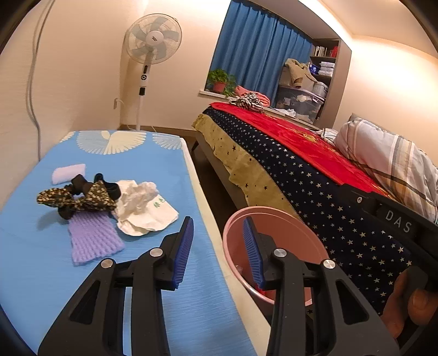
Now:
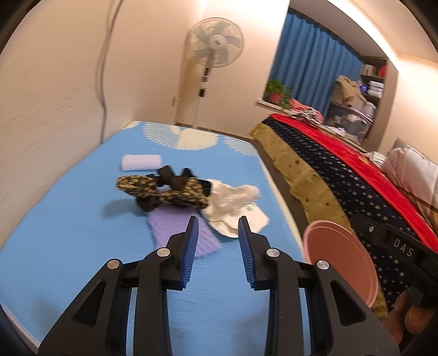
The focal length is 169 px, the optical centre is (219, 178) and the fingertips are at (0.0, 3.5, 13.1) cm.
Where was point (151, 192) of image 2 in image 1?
[65, 201]
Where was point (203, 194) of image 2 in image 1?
[107, 196]
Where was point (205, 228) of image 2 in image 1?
[111, 229]
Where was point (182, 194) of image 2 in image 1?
[86, 200]
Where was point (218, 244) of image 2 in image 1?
[120, 243]
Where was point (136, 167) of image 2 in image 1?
[63, 179]
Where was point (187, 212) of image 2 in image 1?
[99, 216]
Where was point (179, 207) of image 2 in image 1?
[91, 212]
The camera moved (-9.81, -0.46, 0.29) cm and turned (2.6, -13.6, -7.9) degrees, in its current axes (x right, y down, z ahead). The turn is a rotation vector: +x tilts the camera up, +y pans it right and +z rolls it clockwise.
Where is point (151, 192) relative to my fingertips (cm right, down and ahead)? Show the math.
In image 1: (65, 201)
Lens distortion: too large to triangulate
Depth ≈ 22.8 cm
Right of the camera ≈ -9.7 cm
Down from the camera ≈ 1.9 cm
Offset = (right, down, depth) − fingertips = (-9.7, 1.9, 22.8) − (0.0, 3.5, 13.1) = (-9.7, -1.6, 9.7) cm
Would closing now pinch that exact spot? no
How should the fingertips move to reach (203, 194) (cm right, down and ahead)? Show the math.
In image 1: (107, 196)
Lens distortion: too large to triangulate
Depth ≈ 26.3 cm
Right of the camera = (x − centre x) × depth / focal length = (203 − 219) × 26.3 / 169 = -2.5 cm
Down from the camera = (y − centre y) × depth / focal length = (194 − 178) × 26.3 / 169 = 2.5 cm
Offset = (right, down, depth) − fingertips = (-2.5, 2.5, 26.3) − (0.0, 3.5, 13.1) = (-2.5, -1.0, 13.2) cm
Would closing now pinch that exact spot? no
